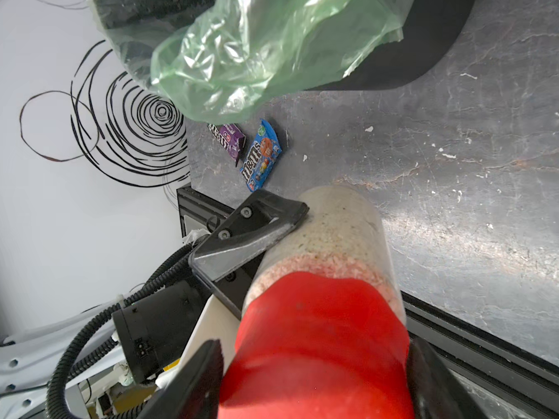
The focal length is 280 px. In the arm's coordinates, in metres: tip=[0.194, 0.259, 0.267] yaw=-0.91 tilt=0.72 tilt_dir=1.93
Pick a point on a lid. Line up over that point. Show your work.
Lid: at (313, 348)
Spot straight below the gripper: (316, 354)
Offset right in the picture ≈ 0.007 m
Offset up in the picture ≈ 0.014 m
Picture right, in the arm's axes = (cos(yaw), sin(yaw)) = (cos(-0.91), sin(-0.91)) = (0.614, -0.790)
Picture up, in the arm's axes = (-sin(yaw), cos(yaw)) = (0.790, 0.614)
Move = offset right × picture right + offset up × picture up = 0.007 × (0.614, -0.790) + 0.014 × (0.790, 0.614) = (0.015, 0.003) m
Target = tip + move = (0.194, 0.259) + (0.015, 0.003) = (0.209, 0.262) m
Distance to move = √(0.015² + 0.003²) = 0.015 m
Lined up to begin with (within 0.02 m)? 0.015 < 0.02, so yes
